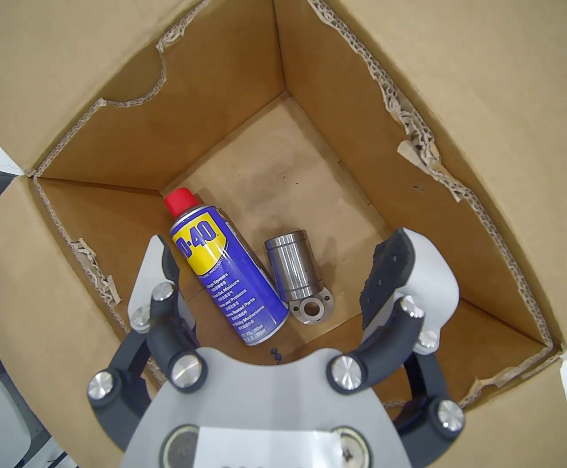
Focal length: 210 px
- The surface at (195,53) is how far from the camera? I need it in mm. No need to be exact.
- Approx. 144mm.
- How far is the surface at (312,185) located from the surface at (385,320)? I need it in mm. No need to be exact.
- Approx. 205mm.
- Which is nearer to us in this shot, the surface at (385,320) or the surface at (110,323)?
- The surface at (385,320).
- Report the depth value at the surface at (312,185). I need it in mm. No need to be exact.
- Approx. 261mm.
- What is the depth value of the surface at (312,448)? I need it in mm. No need to be exact.
- Approx. 42mm.
- Tell me the distance between the camera and the surface at (473,61). I need it in mm. No need to be exact.
- Approx. 95mm.
